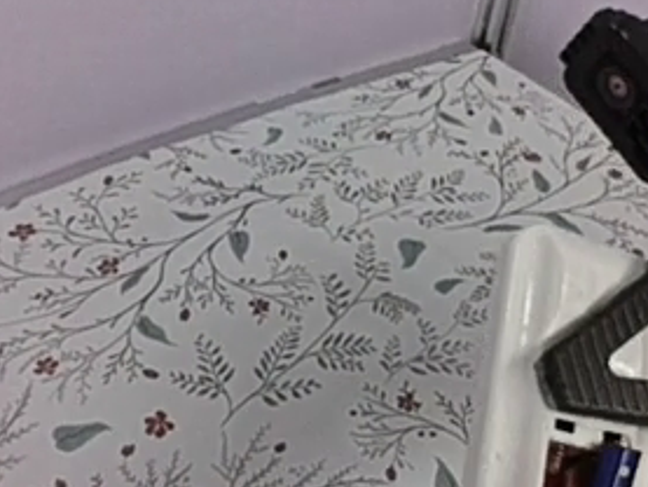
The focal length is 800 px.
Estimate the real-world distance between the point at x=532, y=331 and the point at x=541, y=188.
0.458 m
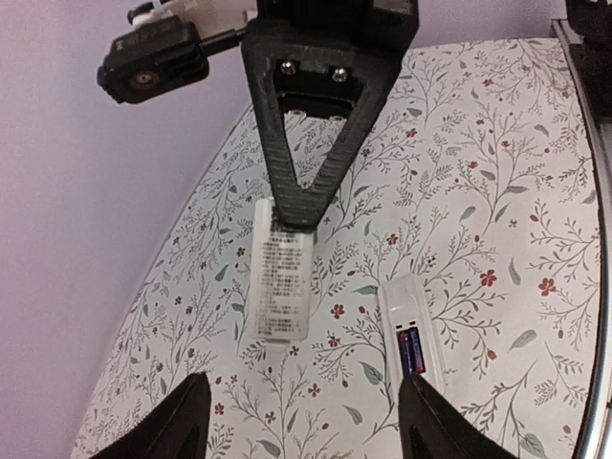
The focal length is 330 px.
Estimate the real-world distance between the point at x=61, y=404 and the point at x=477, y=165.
0.827 m
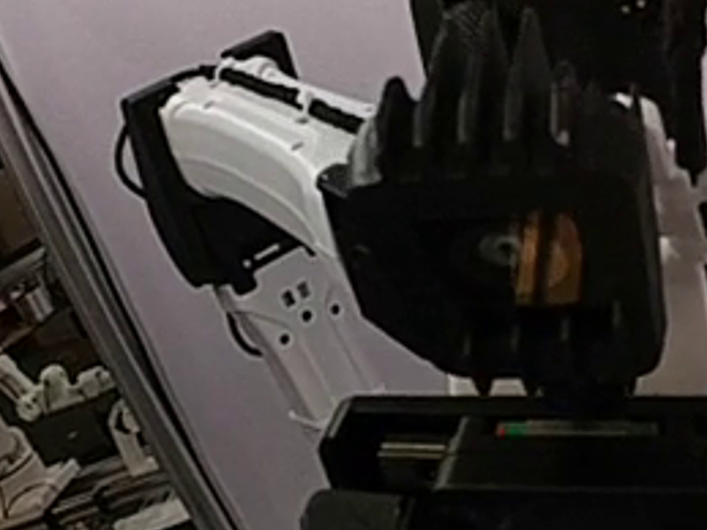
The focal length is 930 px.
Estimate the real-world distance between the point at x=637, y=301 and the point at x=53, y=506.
1.376 m
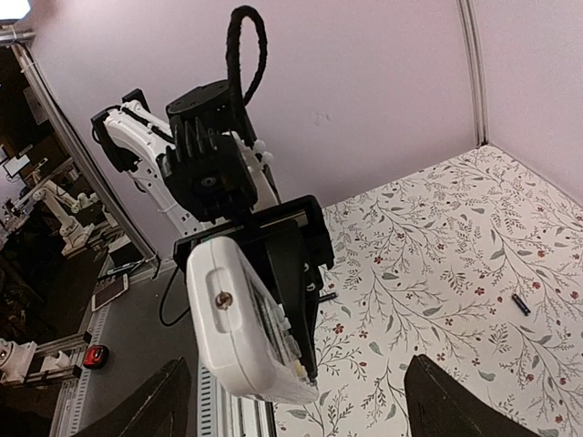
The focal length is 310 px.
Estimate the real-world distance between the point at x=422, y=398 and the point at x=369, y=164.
0.757 m
